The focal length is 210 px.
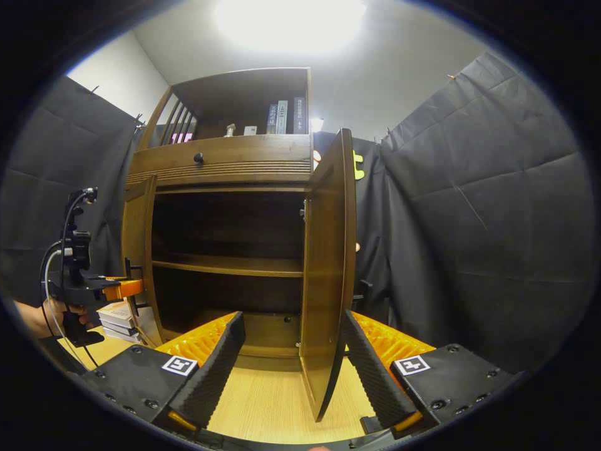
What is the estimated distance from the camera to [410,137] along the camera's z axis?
38.44 inches

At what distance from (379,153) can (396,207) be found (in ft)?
1.81

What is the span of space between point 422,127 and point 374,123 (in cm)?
59.7

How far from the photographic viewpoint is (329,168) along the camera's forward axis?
0.769ft

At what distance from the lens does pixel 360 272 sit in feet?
3.88

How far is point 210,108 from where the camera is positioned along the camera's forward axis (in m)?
0.72

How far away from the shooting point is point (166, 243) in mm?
647

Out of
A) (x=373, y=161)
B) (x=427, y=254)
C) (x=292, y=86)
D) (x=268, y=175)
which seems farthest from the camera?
(x=373, y=161)

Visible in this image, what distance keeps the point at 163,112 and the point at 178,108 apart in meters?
0.09

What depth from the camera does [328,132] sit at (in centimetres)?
134.1

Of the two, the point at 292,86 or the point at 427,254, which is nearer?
the point at 292,86

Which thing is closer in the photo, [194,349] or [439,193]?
[194,349]

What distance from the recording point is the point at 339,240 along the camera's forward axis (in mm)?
192

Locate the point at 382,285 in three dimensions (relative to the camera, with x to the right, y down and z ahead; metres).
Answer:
(0.499, 0.408, 1.101)

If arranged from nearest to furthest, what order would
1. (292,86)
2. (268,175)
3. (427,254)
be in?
(268,175), (292,86), (427,254)

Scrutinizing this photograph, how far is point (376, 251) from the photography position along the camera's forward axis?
122.5 cm

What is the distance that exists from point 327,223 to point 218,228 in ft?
2.05

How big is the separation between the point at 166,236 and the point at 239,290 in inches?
15.58

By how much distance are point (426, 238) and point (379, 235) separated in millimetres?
388

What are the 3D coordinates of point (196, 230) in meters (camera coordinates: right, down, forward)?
(-0.422, 0.023, 0.742)

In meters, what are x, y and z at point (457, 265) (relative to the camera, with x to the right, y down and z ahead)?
(0.672, 0.186, 0.653)

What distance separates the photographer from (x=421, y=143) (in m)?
0.89

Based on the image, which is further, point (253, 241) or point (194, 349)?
point (253, 241)
